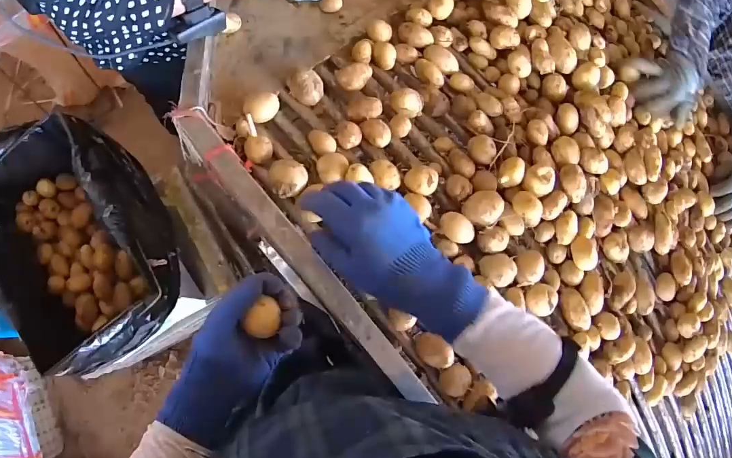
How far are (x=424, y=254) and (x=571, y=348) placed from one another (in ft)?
0.515

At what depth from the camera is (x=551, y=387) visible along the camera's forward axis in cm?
30.6

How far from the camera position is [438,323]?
0.334m

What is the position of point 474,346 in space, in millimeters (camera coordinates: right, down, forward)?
(91, 92, 322)

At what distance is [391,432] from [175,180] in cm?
78.4

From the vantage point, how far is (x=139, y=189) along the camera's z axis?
59.2 cm

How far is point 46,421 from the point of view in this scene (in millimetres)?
946

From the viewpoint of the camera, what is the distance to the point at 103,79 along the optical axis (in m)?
1.193

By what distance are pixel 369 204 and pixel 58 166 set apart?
2.315 feet

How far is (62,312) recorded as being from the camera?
671 mm

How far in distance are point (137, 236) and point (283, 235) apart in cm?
29.3

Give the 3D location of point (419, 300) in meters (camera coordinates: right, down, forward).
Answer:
(0.045, 0.057, 0.336)

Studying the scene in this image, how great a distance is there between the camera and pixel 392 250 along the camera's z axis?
0.338 m

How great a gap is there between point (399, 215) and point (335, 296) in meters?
0.126

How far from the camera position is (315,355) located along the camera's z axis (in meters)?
0.691

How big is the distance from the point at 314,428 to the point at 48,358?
66.4 centimetres

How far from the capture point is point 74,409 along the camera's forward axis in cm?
99.6

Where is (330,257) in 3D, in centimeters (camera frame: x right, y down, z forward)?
(-3.2, 2.5, 37.6)
